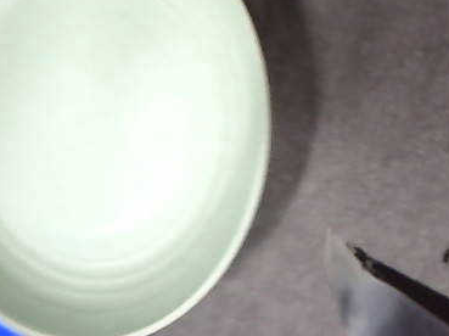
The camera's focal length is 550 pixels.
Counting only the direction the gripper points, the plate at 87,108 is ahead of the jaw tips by 0.138 m.
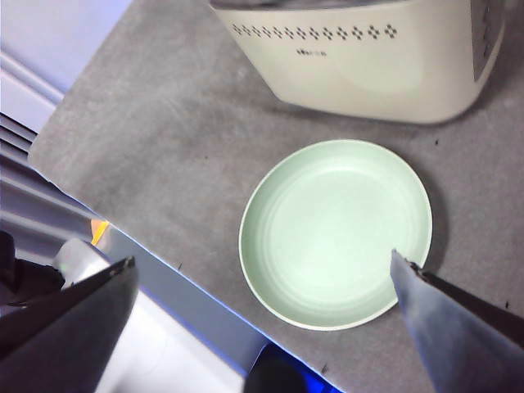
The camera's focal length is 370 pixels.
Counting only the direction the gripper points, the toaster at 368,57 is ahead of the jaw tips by 0.218 m.
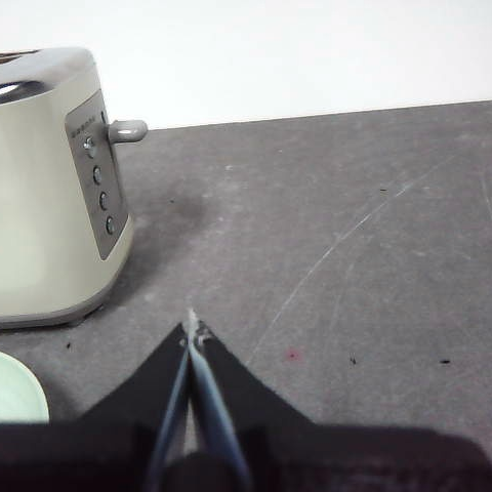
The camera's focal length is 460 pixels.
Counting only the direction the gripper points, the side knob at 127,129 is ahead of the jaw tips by 0.249 m.
